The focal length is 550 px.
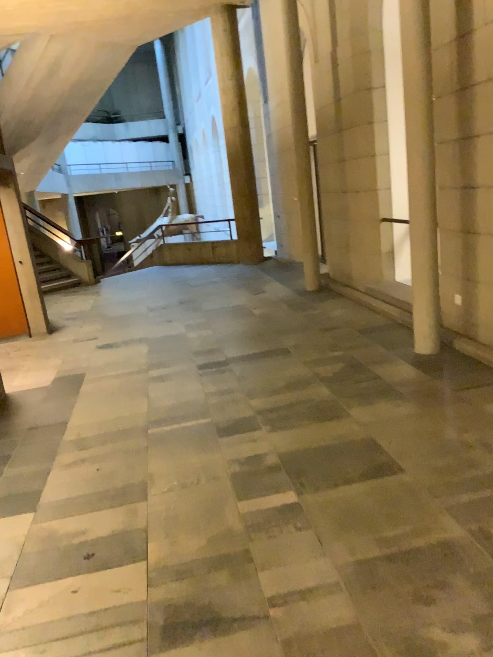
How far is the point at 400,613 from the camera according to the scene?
196 centimetres

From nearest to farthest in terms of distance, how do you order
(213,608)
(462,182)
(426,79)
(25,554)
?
(213,608), (25,554), (426,79), (462,182)

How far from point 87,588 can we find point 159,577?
302mm

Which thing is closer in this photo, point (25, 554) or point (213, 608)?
point (213, 608)

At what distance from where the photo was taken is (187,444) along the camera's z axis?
3.53 meters

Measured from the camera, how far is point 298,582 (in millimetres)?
2178

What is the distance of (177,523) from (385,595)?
1056 mm

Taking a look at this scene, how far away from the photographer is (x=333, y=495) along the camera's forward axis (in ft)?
9.00

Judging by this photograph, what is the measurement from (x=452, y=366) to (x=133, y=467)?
261 cm

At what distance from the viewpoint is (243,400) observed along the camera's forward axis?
13.6 feet

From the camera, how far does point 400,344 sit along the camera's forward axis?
4.99m

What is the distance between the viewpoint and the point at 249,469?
311cm

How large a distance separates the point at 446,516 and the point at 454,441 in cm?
75

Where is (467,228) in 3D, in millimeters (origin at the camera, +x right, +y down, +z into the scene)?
(1916, -802, 4707)

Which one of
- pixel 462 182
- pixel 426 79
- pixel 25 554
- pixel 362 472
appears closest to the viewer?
pixel 25 554

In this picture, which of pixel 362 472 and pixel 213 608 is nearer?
pixel 213 608

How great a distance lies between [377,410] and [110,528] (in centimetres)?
189

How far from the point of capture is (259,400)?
4105mm

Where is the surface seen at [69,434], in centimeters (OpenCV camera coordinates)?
(-126, 81, 391)

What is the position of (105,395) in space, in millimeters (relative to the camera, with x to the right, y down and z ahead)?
(-1179, 623, 4590)

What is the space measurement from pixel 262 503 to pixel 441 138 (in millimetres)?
3373

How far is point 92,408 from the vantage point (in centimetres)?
434
